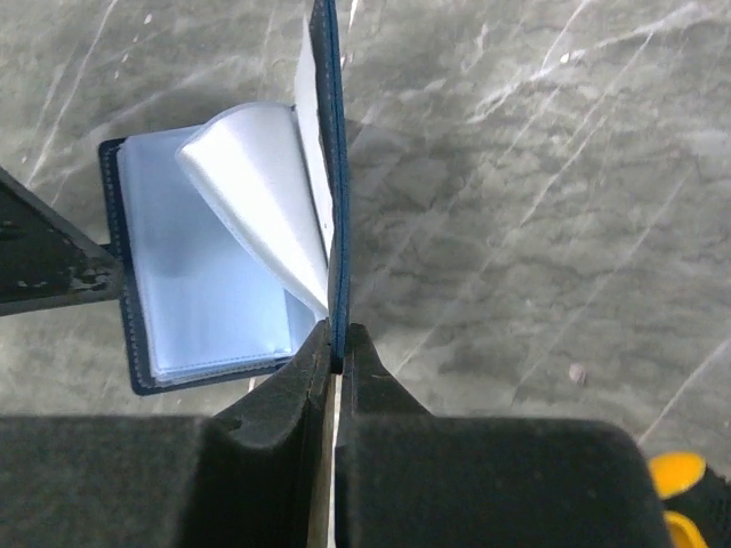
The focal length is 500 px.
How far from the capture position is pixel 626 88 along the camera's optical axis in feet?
0.55

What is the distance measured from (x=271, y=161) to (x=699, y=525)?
0.16m

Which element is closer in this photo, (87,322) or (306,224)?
(306,224)

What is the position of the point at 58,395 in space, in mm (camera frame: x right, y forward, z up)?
(-147, 234, -58)

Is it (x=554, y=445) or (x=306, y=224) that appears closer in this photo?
(x=554, y=445)

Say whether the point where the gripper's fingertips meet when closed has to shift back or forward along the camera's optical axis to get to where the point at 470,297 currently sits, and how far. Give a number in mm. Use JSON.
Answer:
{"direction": "forward", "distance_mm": 31}

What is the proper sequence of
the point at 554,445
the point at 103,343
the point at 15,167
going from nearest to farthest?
the point at 554,445, the point at 103,343, the point at 15,167

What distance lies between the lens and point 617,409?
0.16m

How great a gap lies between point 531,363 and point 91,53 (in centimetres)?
24.4

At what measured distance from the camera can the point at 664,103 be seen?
0.537ft

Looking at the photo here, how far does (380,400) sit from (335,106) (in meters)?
0.08

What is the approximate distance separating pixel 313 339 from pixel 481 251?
80mm

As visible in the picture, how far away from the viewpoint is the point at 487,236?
179mm

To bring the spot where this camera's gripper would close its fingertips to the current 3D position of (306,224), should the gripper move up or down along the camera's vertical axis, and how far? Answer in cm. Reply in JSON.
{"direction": "up", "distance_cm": 3.3}

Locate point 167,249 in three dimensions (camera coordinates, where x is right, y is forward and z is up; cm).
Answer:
(-7.5, 18.7, 0.9)

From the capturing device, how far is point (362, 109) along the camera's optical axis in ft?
0.64

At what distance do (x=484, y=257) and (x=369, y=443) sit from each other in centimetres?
15.4

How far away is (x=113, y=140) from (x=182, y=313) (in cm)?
7.4

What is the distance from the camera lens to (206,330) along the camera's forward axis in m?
0.19

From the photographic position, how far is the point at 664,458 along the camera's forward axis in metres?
0.15

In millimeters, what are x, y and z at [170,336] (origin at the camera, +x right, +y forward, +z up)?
(-74, 187, -23)

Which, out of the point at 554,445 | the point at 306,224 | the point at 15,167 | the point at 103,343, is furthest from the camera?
the point at 15,167

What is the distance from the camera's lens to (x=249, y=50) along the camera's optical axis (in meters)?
0.21

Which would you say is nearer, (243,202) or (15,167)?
(243,202)

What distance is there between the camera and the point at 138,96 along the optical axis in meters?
0.23

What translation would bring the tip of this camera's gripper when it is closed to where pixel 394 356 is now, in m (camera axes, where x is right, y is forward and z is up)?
(0.018, 0.038, -0.013)

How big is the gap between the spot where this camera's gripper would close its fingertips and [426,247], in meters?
0.05
